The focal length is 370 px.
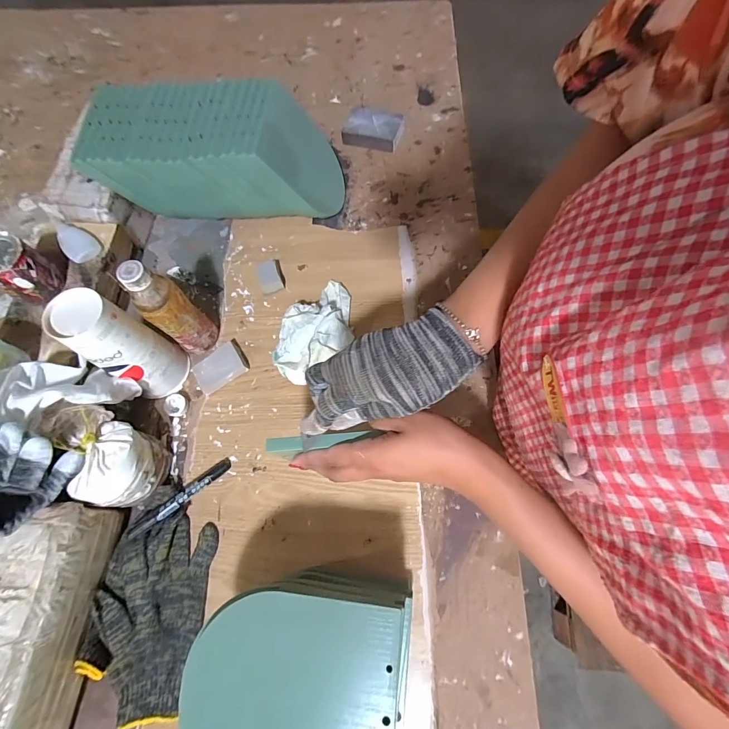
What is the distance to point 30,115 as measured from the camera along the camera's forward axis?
2.495 ft

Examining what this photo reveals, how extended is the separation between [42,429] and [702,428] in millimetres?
522

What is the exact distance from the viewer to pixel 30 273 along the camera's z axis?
0.463m

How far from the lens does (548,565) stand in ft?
0.906

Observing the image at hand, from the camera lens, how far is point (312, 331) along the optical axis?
49.4 cm

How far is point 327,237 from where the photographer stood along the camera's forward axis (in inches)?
24.00

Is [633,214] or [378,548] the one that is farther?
[378,548]

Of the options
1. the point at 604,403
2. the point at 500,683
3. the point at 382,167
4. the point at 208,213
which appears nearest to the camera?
the point at 604,403

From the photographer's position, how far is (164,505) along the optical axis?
449 millimetres

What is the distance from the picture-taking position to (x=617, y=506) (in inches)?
5.80

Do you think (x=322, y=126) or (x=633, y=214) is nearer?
(x=633, y=214)

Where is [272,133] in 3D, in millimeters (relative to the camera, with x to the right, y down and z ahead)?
(-128, -322, 512)

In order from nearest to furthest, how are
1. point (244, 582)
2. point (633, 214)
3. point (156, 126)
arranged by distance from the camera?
point (633, 214) < point (244, 582) < point (156, 126)

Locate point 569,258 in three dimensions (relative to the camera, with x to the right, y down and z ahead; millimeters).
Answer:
(111, -57, 198)

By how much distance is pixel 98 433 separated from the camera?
0.412m

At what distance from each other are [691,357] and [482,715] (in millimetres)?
437

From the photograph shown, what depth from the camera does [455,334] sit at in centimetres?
28.0

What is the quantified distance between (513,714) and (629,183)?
0.471 metres

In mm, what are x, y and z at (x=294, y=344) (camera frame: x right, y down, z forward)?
(-95, -27, 501)

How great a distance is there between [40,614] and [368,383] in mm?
390

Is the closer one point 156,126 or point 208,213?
point 156,126

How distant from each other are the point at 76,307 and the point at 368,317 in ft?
1.141

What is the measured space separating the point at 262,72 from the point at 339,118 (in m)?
0.253
